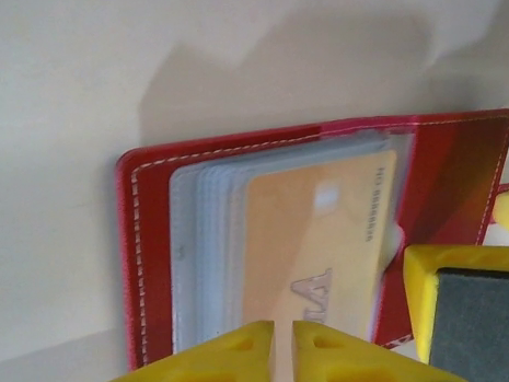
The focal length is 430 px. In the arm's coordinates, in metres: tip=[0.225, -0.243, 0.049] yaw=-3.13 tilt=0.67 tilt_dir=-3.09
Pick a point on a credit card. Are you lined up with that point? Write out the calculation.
Credit card: at (309, 238)
Spot straight below the gripper: (228, 291)
Gap right in the image ≈ 0.026 m
Gap up in the image ≈ 0.007 m
Image right, in the arm's axes = (cos(yaw), sin(yaw)) = (cos(-3.13), sin(-3.13)) = (-1.000, -0.012)
Image up, in the arm's axes = (-sin(yaw), cos(yaw)) = (0.012, -1.000)
Move = gap right · image right + gap up · image up = 0.026 · (-1.000, -0.012) + 0.007 · (0.012, -1.000) = (-0.026, -0.007) m
New position = tip + move = (0.225, -0.243) + (-0.026, -0.007) = (0.199, -0.250) m
Length of the move = √((-0.026)² + (-0.007)²) = 0.027 m
Lined up (within 0.02 m)? 0.027 ≥ 0.02, so no
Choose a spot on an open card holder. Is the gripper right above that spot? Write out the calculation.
Open card holder: at (451, 172)
Spot straight below the gripper: (228, 291)
Gap right in the image ≈ 0.104 m
Gap up in the image ≈ 0.004 m
Image right, in the arm's axes = (cos(yaw), sin(yaw)) = (cos(-3.13), sin(-3.13)) = (-1.000, -0.012)
Image up, in the arm's axes = (-sin(yaw), cos(yaw)) = (0.012, -1.000)
Move = gap right · image right + gap up · image up = 0.104 · (-1.000, -0.012) + 0.004 · (0.012, -1.000) = (-0.104, -0.005) m
New position = tip + move = (0.225, -0.243) + (-0.104, -0.005) = (0.121, -0.248) m
Length of the move = √((-0.104)² + (-0.005)²) = 0.104 m
Lined up (within 0.02 m)? 0.104 ≥ 0.02, so no
